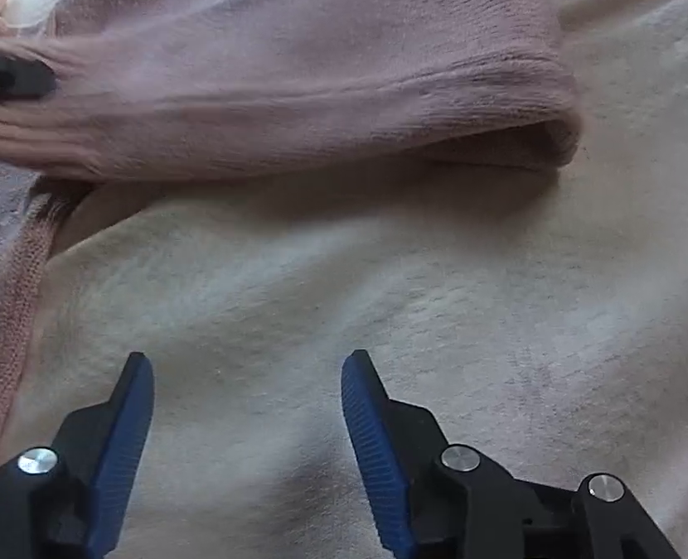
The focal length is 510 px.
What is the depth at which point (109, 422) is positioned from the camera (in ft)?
0.28

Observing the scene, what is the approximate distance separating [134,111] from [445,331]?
139mm

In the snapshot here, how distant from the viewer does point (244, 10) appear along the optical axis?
0.21 meters

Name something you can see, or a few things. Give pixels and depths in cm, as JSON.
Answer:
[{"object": "folded sleeve", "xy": [314, 65], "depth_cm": 17.8}, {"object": "white floral bedspread", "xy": [620, 289], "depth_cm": 13.5}]

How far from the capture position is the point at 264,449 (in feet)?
0.44

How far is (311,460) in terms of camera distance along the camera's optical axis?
0.428ft

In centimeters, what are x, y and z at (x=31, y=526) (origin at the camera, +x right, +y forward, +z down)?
(-4.3, 5.7, 3.7)

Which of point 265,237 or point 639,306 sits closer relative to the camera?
point 639,306

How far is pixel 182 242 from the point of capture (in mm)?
169

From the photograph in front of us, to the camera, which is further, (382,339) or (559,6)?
(559,6)

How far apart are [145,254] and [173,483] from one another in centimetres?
8.1

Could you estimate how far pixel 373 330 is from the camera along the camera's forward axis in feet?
0.48

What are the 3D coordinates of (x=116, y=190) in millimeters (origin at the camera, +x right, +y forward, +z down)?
(-90, 188, -35)

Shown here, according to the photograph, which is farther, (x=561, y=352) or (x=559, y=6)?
(x=559, y=6)

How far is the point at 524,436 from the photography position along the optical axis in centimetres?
12.3

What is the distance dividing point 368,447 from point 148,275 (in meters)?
0.10

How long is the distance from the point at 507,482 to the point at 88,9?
331 mm

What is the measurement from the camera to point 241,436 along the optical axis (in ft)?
0.45
